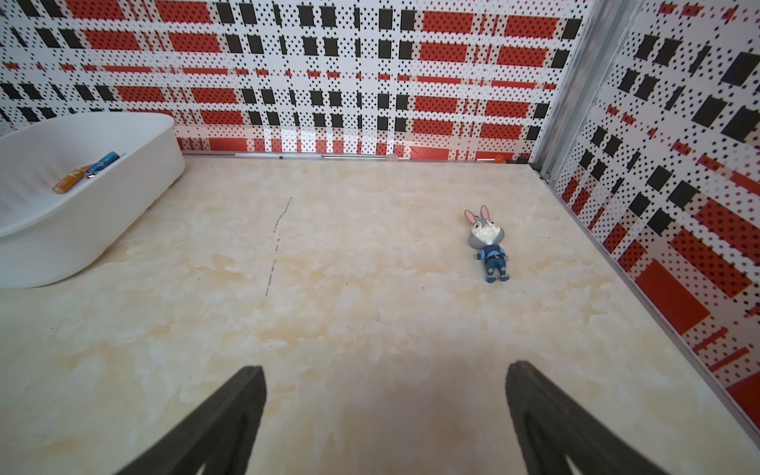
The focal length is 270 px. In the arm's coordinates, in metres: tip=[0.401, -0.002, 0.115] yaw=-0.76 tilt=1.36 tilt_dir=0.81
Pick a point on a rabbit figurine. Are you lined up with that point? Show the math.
Rabbit figurine: pixel (487, 236)
Where the gripper would land, going straight down: (380, 468)
Error right in the image ≈ 0.105 m
Error up in the image ≈ 0.170 m
Image right, in the arm's axes = (cos(yaw), sin(yaw)) = (cos(-0.76), sin(-0.76)) = (0.725, -0.689)
Image up, in the arm's axes = (-sin(yaw), cos(yaw)) = (0.689, 0.725)
Move = error right · image right + error up · image up = 0.105 · (0.725, -0.689) + 0.170 · (0.689, 0.725) = (0.193, 0.051) m
Target = tip + move = (0.401, -0.002) + (0.193, 0.051) = (0.594, 0.049) m
Distance to move = √(0.193² + 0.051²) = 0.200 m
Lined up (within 0.02 m)? 0.200 ≥ 0.02, so no
